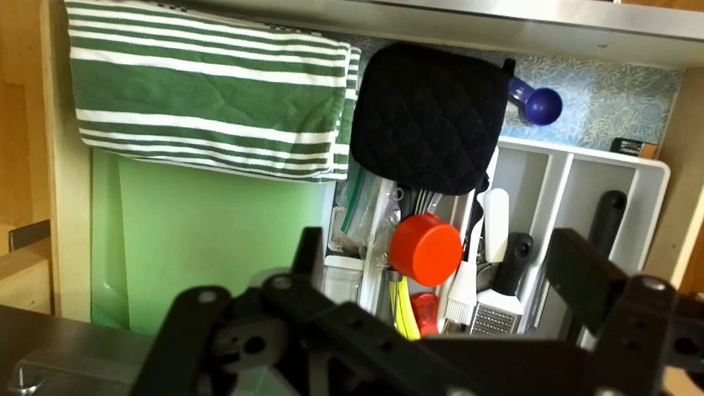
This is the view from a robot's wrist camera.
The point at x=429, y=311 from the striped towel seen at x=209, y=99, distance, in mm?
Approx. 406 millimetres.

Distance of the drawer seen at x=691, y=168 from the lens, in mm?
Approx. 442 millimetres.

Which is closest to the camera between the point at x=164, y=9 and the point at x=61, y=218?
The point at x=164, y=9.

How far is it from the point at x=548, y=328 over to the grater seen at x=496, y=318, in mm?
Approx. 76 millimetres.

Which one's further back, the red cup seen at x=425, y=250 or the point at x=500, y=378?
The red cup seen at x=425, y=250.

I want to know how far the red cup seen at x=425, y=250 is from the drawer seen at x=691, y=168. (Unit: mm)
Approx. 296 millimetres.

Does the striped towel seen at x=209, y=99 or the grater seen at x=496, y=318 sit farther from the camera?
The grater.

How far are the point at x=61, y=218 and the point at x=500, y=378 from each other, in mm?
Approx. 648 millimetres.

